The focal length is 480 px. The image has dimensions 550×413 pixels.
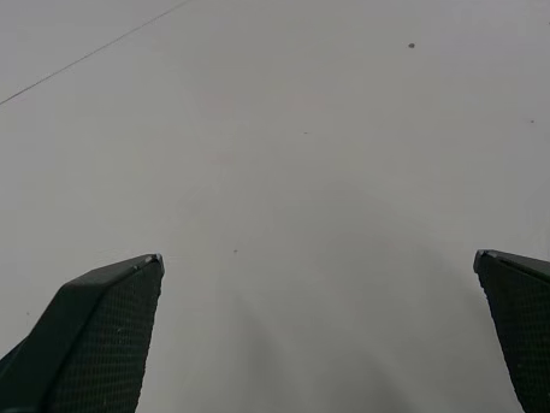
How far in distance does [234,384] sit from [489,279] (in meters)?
0.09

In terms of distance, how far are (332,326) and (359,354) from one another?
0.01m

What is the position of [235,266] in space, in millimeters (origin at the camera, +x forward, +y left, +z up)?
(176, 15, -22)

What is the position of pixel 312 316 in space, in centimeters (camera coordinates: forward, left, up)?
(16.0, -1.3, -3.7)

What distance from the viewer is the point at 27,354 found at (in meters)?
0.06

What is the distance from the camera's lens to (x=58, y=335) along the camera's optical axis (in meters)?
0.07

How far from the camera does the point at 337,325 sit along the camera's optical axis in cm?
15.6

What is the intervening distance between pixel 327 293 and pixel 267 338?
0.03 metres

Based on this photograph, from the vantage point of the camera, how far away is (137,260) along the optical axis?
3.82 inches

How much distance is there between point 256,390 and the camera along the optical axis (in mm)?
148

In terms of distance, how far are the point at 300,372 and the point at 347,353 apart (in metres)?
0.02

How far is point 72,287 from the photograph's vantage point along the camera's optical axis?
76 millimetres

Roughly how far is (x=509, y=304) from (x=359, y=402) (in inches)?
2.75

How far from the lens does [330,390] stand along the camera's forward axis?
145 mm

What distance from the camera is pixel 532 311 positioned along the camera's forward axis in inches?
3.12

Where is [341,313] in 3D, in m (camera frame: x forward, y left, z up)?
(0.158, -0.022, -0.036)

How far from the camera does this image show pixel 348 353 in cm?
15.0
